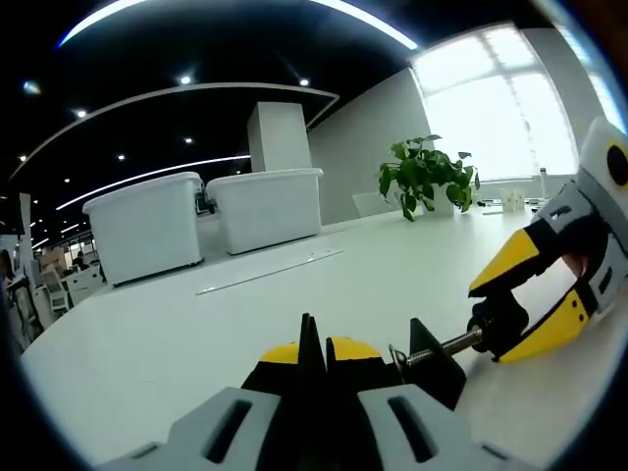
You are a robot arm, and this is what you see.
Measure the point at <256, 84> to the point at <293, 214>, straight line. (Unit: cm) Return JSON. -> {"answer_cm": 264.1}
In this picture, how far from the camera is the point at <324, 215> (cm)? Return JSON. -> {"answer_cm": 435.3}
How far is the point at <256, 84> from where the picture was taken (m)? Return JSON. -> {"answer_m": 2.179}
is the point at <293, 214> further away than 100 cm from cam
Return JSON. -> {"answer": false}
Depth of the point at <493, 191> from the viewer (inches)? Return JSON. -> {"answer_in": 59.6}
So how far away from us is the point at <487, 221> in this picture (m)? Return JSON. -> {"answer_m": 0.455}
